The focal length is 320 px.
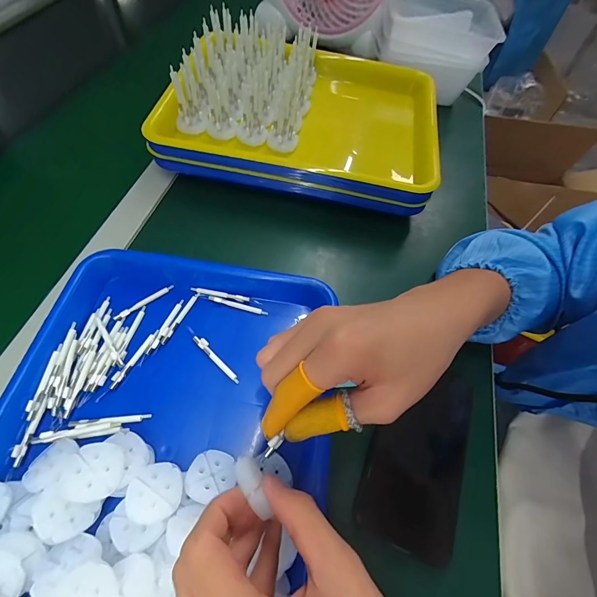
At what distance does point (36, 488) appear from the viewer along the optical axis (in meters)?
0.213

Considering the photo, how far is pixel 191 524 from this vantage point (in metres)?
0.207

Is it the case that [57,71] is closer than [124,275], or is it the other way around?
[124,275]

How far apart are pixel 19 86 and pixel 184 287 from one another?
1.712 metres

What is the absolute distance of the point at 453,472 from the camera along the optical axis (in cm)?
42.9

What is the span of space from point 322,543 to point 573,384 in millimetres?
235

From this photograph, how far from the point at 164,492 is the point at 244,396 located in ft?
0.284

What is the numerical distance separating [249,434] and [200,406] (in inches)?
1.88

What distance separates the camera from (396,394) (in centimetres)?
18.7

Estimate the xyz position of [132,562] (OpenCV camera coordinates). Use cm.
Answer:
(-10.1, 15.9, 19.4)

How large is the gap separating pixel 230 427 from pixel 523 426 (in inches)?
12.40

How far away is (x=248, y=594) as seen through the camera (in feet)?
0.422

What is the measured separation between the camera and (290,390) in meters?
0.187

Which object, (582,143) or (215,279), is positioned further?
(582,143)

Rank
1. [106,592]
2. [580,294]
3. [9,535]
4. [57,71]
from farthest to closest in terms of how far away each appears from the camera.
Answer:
[57,71]
[580,294]
[9,535]
[106,592]

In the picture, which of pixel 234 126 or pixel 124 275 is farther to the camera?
pixel 234 126

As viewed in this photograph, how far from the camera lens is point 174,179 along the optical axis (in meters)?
0.378

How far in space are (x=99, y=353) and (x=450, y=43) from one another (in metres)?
0.533

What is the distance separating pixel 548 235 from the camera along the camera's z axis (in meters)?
0.312

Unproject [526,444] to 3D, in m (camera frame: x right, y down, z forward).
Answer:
(0.239, 0.153, 0.338)

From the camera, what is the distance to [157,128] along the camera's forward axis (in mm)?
349

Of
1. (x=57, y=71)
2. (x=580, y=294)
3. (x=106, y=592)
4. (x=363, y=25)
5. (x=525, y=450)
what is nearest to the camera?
(x=106, y=592)

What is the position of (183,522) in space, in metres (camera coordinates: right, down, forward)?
(-0.074, 0.144, 0.207)
